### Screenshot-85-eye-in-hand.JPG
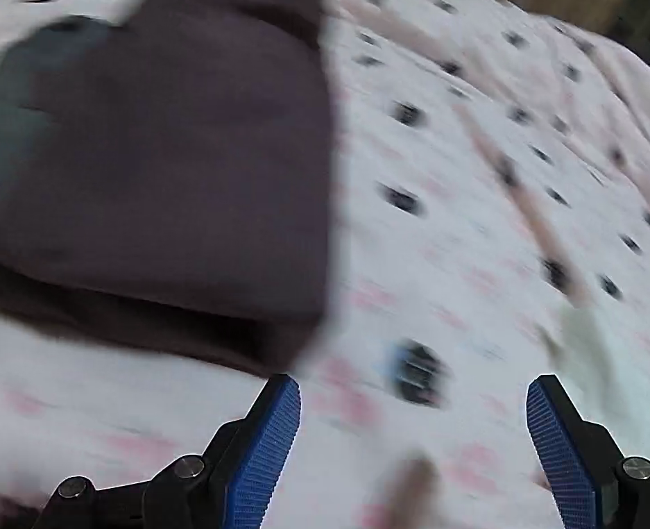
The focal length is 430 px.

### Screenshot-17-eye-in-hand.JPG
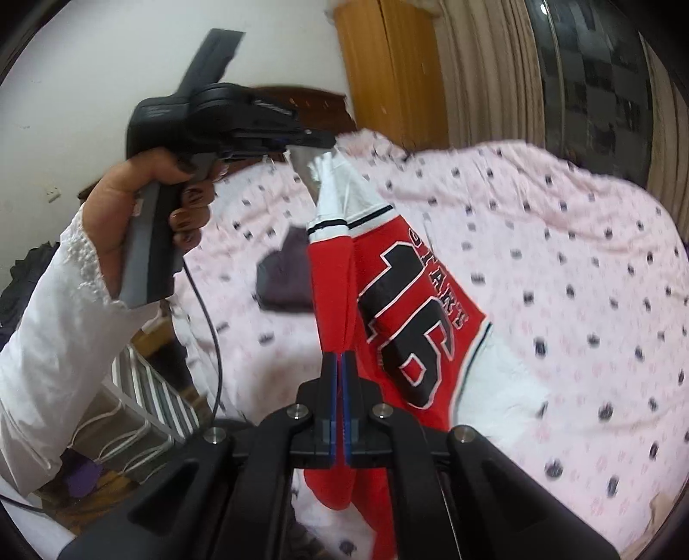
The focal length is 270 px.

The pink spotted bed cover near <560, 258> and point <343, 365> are 65.8 centimetres apart.
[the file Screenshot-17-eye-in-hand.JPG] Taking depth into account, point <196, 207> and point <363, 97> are 178.4 centimetres apart.
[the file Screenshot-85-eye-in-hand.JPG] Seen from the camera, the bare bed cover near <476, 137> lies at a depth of 44.1 centimetres.
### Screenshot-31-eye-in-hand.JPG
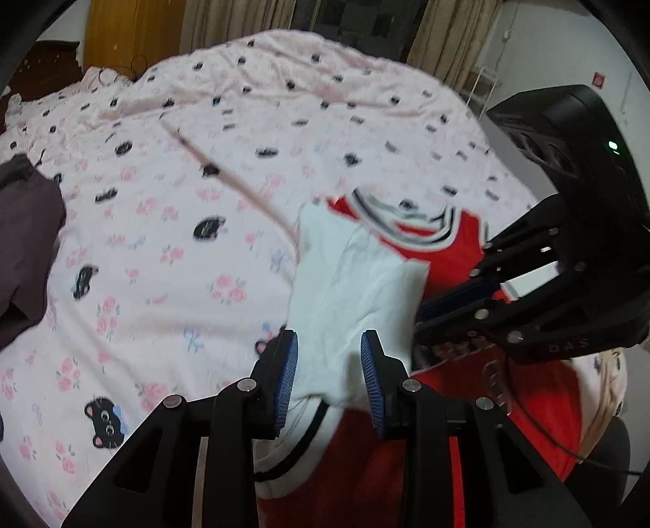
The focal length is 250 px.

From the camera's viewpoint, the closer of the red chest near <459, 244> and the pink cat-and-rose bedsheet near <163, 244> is the pink cat-and-rose bedsheet.
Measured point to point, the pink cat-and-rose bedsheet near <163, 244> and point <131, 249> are 3.2 centimetres apart.
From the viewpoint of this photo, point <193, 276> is 16.3 centimetres away.
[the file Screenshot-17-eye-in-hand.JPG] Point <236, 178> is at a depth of 106.7 centimetres.
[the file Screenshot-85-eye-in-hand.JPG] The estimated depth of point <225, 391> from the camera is 14.8 centimetres.
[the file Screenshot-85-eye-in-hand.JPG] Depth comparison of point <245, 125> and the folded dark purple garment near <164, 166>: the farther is point <245, 125>.
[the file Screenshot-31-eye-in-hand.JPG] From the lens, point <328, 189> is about 27.3 centimetres away.
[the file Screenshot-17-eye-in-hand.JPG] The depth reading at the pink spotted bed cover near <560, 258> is 47.4 centimetres.
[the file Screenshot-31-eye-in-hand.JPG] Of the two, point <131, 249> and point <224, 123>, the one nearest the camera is point <131, 249>.
